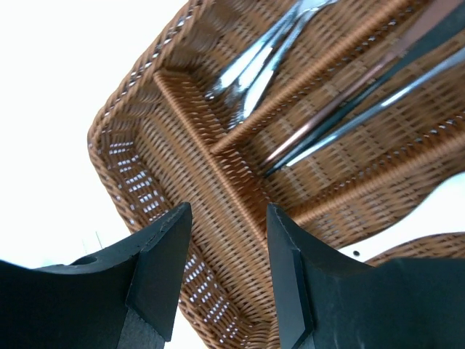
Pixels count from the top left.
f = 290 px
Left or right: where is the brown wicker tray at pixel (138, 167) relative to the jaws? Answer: left
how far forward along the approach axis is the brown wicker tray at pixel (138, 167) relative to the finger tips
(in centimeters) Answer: 13.2
